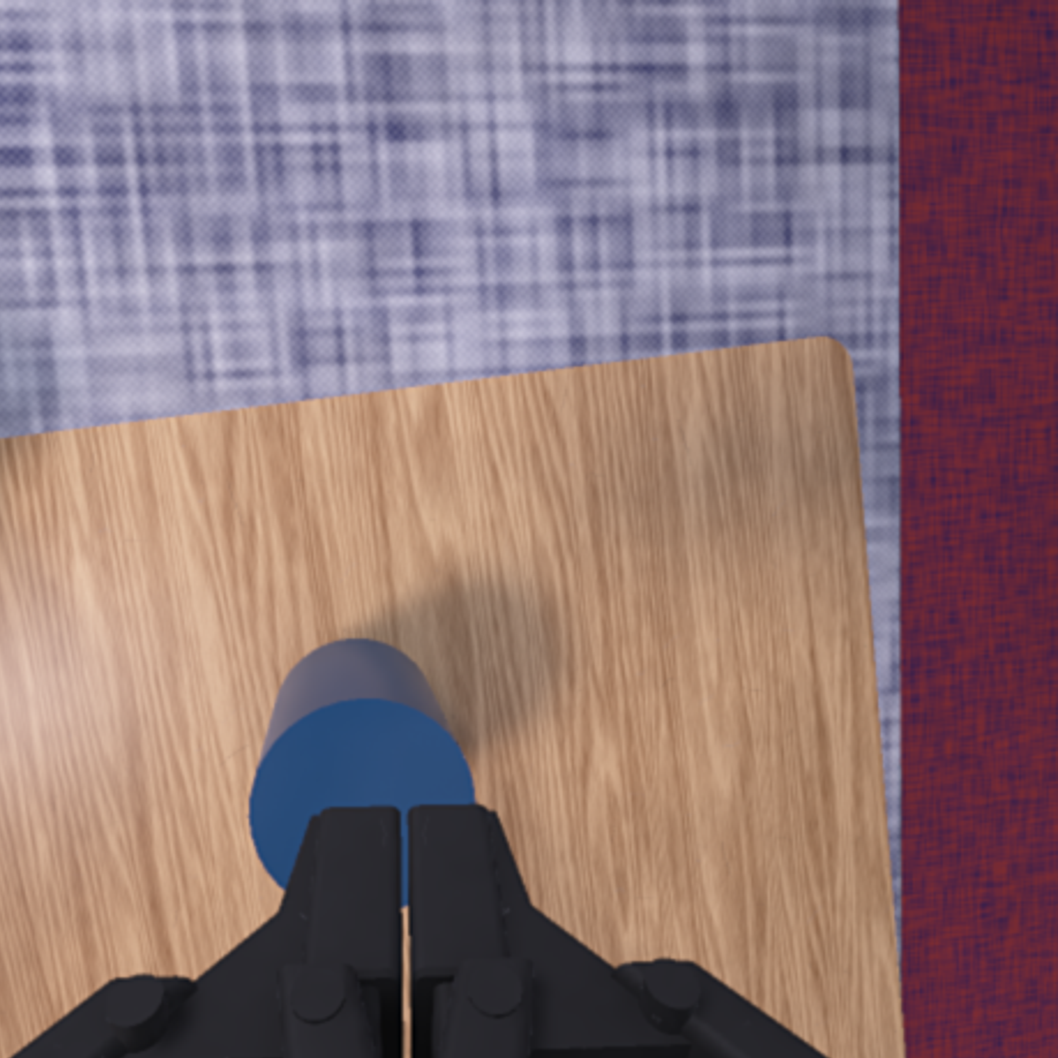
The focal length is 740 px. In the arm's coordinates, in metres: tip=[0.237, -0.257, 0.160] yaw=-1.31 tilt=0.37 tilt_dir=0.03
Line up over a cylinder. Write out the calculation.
Cylinder: at (351, 747)
Going straight down, the gripper lands at: (360, 631)
Error right in the picture ≈ -0.005 m
Error up in the picture ≈ -0.013 m
Picture right, in the arm's axes = (cos(yaw), sin(yaw)) = (cos(-1.31), sin(-1.31)) = (0.258, -0.966)
Picture up, in the arm's axes = (-sin(yaw), cos(yaw)) = (0.966, 0.258)
Move = error right * picture right + error up * picture up = -0.005 * (0.258, -0.966) + (-0.013) * (0.966, 0.258) = (-0.014, 0.001) m
Goal = tip + move = (0.237, -0.257) + (-0.014, 0.001) = (0.223, -0.256) m
Distance to move = sqrt((-0.014)^2 + 0.001^2) = 0.014 m
Lined up before the move (within 0.02 m)? 0.014 < 0.02, so yes
